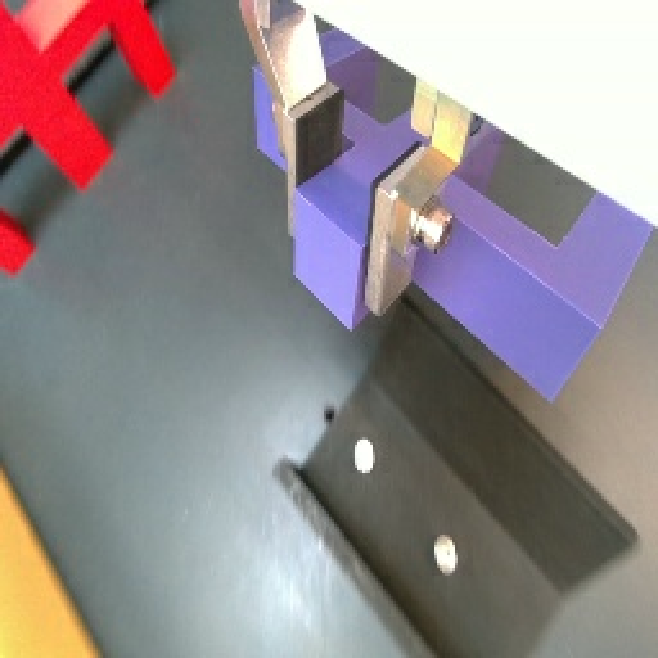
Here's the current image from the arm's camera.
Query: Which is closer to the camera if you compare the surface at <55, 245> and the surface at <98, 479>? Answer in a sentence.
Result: The surface at <98, 479> is nearer.
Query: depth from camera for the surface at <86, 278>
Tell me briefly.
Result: 0.264 m.
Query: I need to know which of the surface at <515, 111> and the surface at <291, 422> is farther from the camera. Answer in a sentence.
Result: The surface at <291, 422> is farther.
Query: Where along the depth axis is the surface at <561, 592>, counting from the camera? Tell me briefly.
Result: 0.181 m, roughly.
